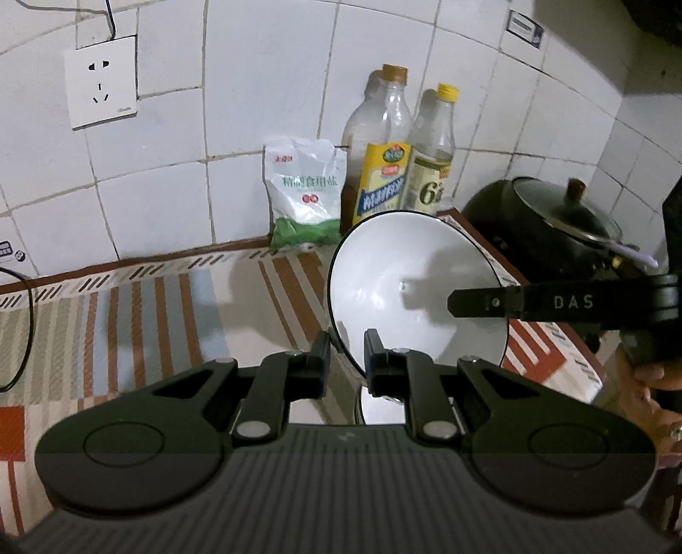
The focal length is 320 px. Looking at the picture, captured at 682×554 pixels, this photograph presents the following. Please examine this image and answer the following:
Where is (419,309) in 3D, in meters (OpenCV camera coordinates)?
(0.051, 0.032, 0.212)

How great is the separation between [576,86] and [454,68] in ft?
1.465

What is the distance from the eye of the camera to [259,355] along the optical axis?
0.317 meters

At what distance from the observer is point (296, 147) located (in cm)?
39.7

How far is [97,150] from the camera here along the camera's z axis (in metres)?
0.274

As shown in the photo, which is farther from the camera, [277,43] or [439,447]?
[277,43]

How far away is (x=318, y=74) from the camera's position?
1.132 feet

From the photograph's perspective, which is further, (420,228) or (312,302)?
(312,302)

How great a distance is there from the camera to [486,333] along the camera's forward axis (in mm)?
190

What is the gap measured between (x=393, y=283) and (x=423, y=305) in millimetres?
27

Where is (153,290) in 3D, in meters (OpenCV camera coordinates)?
(-0.242, 0.035, 0.352)

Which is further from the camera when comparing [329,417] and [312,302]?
[312,302]

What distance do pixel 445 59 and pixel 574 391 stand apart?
514 millimetres

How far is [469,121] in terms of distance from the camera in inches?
19.55

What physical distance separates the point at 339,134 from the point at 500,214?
1.140 feet

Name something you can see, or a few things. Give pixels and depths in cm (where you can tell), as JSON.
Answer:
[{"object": "clear vinegar bottle", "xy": [433, 171]}, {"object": "dark lidded pot", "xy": [550, 230], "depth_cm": 45.6}, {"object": "yellow-label bottle", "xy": [382, 171], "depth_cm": 40.8}, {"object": "salt bag", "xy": [305, 196], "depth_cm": 42.1}, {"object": "white bowl", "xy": [409, 294], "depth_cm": 21.3}]

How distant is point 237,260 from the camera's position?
41.9cm

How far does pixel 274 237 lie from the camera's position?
446 mm
